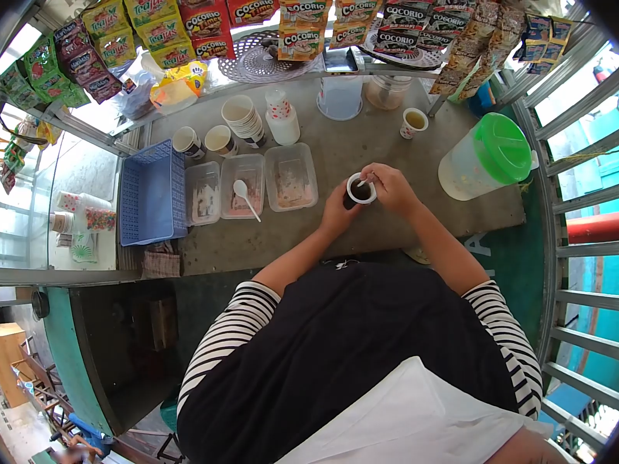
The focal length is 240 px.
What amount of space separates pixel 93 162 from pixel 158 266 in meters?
0.498

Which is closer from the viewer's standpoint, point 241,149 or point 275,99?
point 275,99

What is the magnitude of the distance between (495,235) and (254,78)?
1.073m

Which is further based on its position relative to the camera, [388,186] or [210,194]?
[210,194]

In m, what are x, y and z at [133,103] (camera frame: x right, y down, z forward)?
(-0.462, -0.348, 0.431)

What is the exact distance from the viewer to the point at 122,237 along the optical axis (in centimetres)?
53.3

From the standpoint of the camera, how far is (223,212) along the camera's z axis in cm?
59.1

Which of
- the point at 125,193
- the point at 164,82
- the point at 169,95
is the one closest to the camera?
the point at 164,82

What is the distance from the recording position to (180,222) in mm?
565

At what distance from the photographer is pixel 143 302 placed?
3.920 feet

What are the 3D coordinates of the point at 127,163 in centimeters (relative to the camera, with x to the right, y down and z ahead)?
(-57.2, -22.3, 56.8)

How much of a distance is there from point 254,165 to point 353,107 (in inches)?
12.62

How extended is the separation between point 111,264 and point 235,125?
0.523 m

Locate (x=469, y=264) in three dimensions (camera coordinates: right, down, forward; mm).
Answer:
(304, 58, 374)

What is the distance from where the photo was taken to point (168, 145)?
1.850ft

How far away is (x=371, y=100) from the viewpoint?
61.6 centimetres

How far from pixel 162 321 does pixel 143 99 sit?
4.441 ft

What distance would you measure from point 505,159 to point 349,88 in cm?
41.3

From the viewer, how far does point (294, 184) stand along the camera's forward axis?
0.607 m

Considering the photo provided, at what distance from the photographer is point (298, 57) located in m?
0.318

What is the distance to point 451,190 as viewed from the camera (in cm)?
55.6

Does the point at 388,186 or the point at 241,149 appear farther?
the point at 241,149

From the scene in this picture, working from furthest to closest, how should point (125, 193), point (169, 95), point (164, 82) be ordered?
1. point (125, 193)
2. point (169, 95)
3. point (164, 82)
